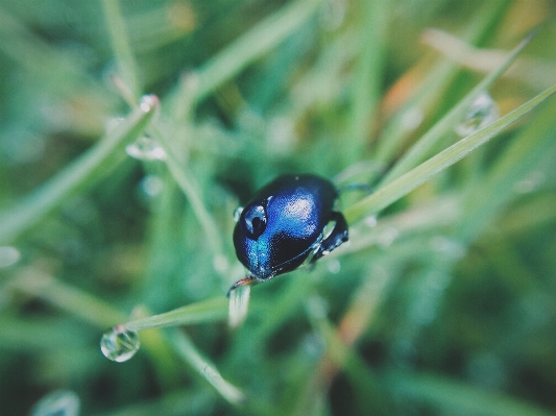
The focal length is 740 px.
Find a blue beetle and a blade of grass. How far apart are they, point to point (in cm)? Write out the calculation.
Blue beetle: pixel (287, 226), depth ≈ 3.2 cm
Blade of grass: pixel (450, 119), depth ≈ 3.5 cm
Offset in the image plane ≈ 0.9 cm
Depth offset = 3.5 − 3.2 = 0.3 cm
Distance = √(offset in the image plane² + depth offset²) = √(0.9² + 0.3²) = 0.9 cm
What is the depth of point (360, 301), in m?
0.047
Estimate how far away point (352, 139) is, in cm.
4.4
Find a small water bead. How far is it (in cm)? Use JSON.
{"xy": [478, 115], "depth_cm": 3.9}
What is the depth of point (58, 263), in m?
0.050
